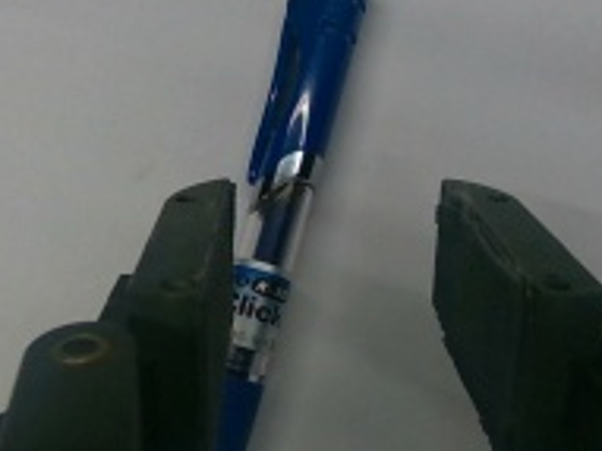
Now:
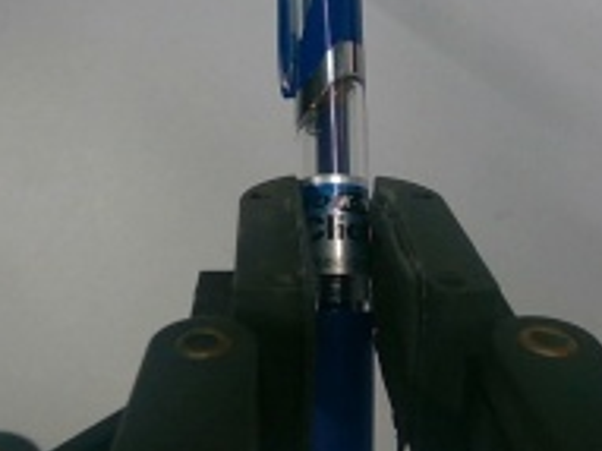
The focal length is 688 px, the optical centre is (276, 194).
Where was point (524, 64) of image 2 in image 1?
out of view
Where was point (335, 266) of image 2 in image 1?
moved
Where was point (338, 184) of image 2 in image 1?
moved
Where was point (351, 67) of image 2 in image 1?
moved
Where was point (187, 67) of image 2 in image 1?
out of view
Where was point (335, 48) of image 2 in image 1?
moved
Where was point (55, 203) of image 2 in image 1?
out of view
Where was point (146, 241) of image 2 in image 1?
out of view
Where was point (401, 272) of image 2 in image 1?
on the gripper
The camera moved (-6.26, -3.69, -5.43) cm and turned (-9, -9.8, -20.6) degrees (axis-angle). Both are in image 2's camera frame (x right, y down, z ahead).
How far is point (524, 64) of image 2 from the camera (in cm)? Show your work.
In image 1: out of view, so can't triangulate
Estimated depth ≈ 20.5 cm
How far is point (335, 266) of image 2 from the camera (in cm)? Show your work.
In image 1: it moved, so can't triangulate
Estimated depth ≈ 9.1 cm
